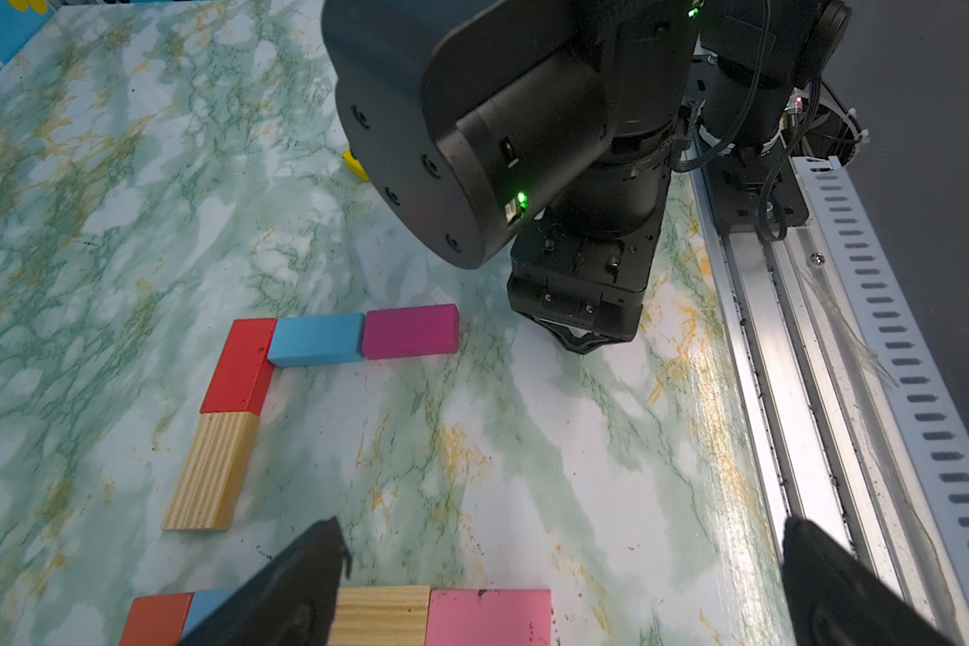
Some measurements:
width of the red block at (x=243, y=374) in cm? Approximately 3.5cm.
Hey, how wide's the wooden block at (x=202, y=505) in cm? I'd say 3.3cm.
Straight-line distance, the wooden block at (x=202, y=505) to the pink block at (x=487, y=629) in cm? It comes to 17.0cm.
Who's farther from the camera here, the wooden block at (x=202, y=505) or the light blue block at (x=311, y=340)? The light blue block lies farther out.
